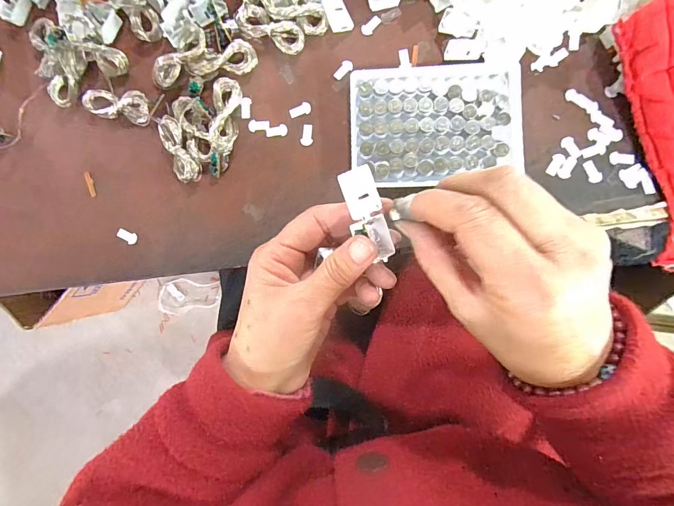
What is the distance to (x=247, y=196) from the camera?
1.034 ft

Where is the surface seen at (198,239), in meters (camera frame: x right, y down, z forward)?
(-0.118, -0.012, 0.314)

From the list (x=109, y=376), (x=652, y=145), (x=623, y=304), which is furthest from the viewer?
(x=109, y=376)

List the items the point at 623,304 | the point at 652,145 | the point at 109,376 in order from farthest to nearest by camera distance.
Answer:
the point at 109,376
the point at 652,145
the point at 623,304

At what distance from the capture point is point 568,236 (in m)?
0.16

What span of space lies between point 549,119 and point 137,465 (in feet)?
1.23

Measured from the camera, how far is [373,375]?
362 millimetres

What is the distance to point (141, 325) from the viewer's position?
1.03m

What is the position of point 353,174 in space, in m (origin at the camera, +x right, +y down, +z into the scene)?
(0.008, -0.045, 0.219)

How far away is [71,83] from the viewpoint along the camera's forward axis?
1.003ft

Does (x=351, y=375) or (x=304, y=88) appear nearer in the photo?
(x=304, y=88)

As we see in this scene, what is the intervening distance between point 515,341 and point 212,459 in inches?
6.68

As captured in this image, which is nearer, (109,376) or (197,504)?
(197,504)

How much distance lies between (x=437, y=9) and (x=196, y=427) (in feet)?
1.15

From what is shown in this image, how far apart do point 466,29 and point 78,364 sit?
4.073 ft

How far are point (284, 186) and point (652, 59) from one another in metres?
0.28

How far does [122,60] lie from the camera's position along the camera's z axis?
30.8 cm

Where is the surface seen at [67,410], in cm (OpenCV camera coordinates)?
(-80.6, 46.9, 107.5)

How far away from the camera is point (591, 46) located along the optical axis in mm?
317

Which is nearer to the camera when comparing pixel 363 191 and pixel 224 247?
pixel 363 191

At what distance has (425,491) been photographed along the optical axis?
21.3cm

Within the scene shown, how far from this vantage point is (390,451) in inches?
9.37

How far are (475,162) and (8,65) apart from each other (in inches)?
16.18
